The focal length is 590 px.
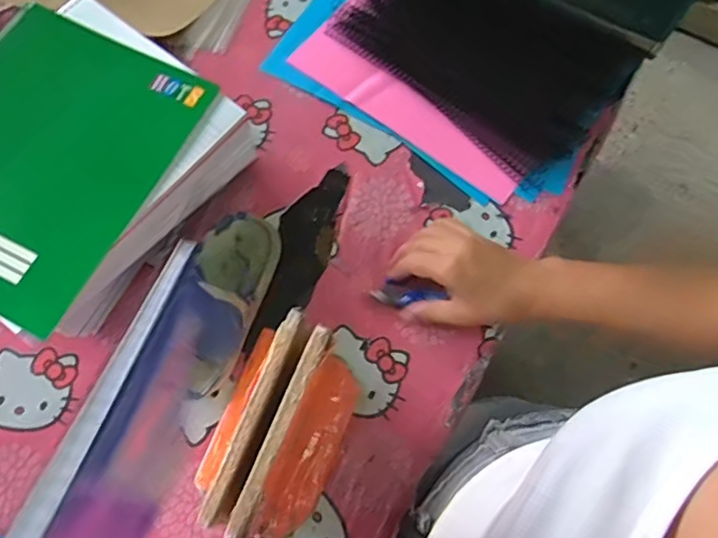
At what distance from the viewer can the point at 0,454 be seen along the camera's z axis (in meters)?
0.491

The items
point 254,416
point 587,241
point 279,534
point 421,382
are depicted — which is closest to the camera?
point 254,416

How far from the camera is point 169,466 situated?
0.489 m

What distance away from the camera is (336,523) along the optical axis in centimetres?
48.0

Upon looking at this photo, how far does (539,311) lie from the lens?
18.25 inches

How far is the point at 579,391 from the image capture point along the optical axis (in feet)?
2.821

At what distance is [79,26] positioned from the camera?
51.7 centimetres

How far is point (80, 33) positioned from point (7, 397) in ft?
1.070

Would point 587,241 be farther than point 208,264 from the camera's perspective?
Yes

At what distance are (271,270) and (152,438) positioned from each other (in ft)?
0.581

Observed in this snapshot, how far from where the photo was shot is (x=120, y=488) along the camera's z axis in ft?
1.547

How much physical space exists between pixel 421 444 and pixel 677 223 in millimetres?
1337

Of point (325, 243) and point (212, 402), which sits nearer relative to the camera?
point (212, 402)

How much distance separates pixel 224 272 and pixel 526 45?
17.50 inches

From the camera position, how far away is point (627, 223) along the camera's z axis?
61.86 inches

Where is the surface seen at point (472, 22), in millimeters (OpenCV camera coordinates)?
(133, -290, 705)

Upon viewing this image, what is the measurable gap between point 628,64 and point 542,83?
0.304ft

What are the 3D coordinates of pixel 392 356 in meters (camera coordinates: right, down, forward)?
(0.030, 0.080, 0.534)

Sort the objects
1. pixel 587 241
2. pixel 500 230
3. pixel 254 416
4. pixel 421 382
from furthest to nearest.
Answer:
pixel 587 241
pixel 500 230
pixel 421 382
pixel 254 416

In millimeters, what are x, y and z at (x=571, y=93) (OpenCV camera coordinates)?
(251, -208, 710)

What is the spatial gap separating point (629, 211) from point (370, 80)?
3.883 feet

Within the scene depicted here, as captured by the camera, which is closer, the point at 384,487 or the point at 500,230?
the point at 384,487

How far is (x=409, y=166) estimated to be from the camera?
23.88 inches
